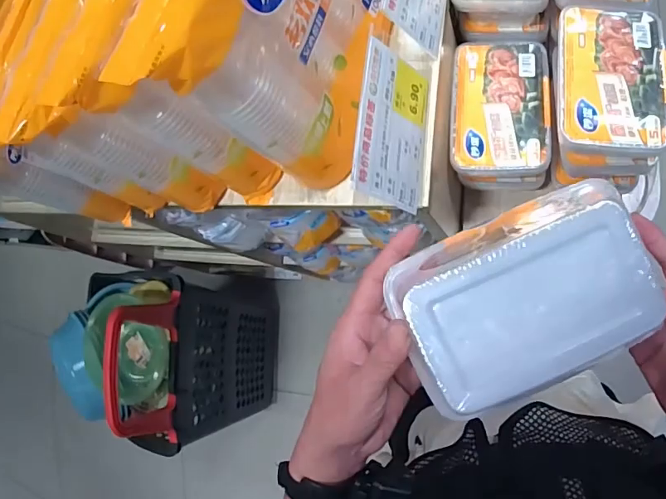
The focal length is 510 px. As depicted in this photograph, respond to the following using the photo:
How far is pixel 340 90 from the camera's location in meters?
0.461

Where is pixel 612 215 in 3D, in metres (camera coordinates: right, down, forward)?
(0.148, -0.018, 0.243)

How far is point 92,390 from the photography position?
3.145 feet

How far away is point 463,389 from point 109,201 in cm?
50.5

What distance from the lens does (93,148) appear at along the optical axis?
0.434 metres

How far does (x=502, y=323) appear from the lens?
25.9 cm

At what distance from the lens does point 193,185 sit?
51.6 centimetres

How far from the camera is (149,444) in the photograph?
93.9cm

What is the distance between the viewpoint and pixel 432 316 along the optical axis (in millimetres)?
270

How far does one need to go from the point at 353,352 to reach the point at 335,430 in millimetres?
55

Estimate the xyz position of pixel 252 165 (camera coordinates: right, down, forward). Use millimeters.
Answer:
(-83, -81, 504)

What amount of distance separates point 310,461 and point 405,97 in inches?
12.92

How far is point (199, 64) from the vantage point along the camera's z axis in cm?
31.6

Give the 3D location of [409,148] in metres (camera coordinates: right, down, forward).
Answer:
(0.070, -0.095, 0.470)

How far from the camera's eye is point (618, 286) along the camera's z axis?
9.47 inches
